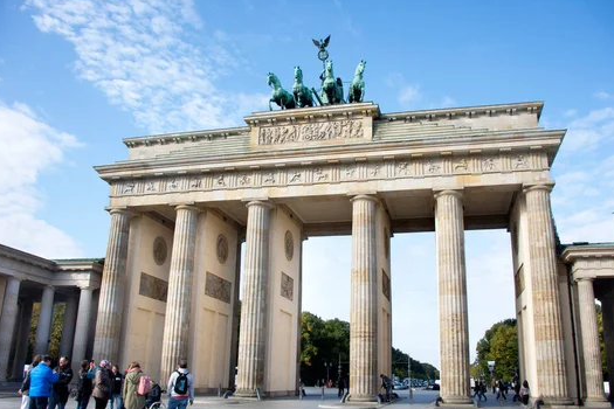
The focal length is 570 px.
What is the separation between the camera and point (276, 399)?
1302 inches

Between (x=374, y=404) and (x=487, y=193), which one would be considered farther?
(x=487, y=193)

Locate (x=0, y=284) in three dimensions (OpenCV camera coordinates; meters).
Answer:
(-19.96, 5.22, 37.16)

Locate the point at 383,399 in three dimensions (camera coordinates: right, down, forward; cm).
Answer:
(408, 1045, 3053)

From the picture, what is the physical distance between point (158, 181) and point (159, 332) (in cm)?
1027

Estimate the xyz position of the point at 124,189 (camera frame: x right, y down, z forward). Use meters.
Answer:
(-11.41, -0.92, 35.71)

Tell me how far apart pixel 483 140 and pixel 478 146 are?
1.28 ft

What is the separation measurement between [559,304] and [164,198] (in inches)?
902

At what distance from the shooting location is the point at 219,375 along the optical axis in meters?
36.8

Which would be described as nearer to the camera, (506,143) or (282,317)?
(506,143)

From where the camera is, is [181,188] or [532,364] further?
[181,188]

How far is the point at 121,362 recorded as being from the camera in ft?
111

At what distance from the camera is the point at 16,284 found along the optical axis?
36.8 metres

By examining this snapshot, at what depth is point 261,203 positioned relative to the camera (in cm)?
3310

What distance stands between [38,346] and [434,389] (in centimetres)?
4879

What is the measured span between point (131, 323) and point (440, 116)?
2206 cm

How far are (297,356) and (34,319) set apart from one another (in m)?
47.5

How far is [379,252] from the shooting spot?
32969 millimetres

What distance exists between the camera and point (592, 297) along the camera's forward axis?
95.7ft

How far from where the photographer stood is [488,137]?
30106 mm

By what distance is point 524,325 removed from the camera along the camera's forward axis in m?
32.0
